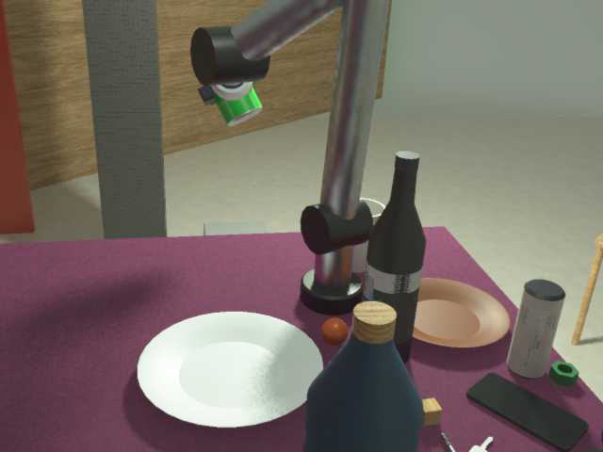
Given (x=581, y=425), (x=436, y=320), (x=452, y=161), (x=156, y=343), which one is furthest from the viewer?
(x=452, y=161)

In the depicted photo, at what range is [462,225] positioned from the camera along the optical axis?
3.554 metres

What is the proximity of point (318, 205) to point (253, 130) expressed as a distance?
4.078 meters

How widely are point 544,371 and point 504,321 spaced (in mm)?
115

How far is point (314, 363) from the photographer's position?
34.09 inches

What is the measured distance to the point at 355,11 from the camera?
0.816m

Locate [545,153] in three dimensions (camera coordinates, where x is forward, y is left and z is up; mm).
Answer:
(4807, -1837, 542)

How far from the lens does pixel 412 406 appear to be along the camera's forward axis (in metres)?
0.460

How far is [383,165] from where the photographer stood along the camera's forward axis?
4.401 metres

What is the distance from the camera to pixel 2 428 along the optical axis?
75.5 centimetres

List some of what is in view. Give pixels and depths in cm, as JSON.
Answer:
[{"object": "nut", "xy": [563, 373], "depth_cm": 87.6}, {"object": "plate", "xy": [458, 314], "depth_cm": 102.1}]

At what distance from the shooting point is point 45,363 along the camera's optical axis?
86.9 cm

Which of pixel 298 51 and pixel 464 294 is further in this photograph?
pixel 298 51

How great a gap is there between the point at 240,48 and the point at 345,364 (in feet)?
1.759

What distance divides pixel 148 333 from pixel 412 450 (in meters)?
0.564

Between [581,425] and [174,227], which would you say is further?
[174,227]

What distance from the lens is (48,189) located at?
3730mm

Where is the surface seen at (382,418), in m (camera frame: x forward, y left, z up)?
(0.444, -0.056, -0.134)
